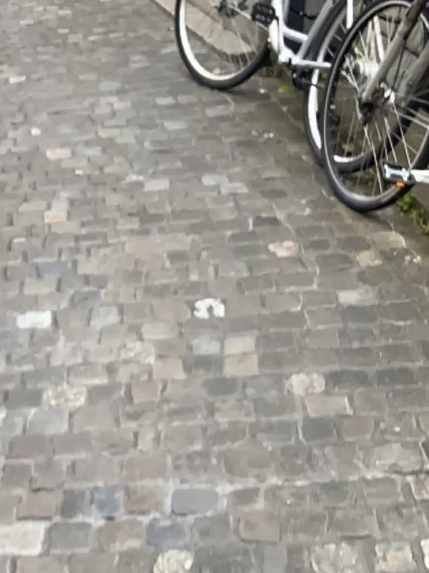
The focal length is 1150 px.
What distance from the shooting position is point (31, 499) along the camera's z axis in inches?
92.7

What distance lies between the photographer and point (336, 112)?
4342mm

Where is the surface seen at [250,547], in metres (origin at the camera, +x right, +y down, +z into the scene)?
(0.07, 0.49, 2.20)

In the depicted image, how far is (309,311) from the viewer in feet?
10.1

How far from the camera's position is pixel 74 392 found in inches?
107

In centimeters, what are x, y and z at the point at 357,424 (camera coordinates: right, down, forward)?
(32, 30, 258)

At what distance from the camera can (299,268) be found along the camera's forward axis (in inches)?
131

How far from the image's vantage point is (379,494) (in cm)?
235

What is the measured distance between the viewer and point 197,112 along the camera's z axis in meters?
4.67

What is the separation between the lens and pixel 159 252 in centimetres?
344

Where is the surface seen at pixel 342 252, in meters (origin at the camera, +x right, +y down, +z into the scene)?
(0.38, -0.10, 3.42)

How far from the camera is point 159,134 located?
444 cm
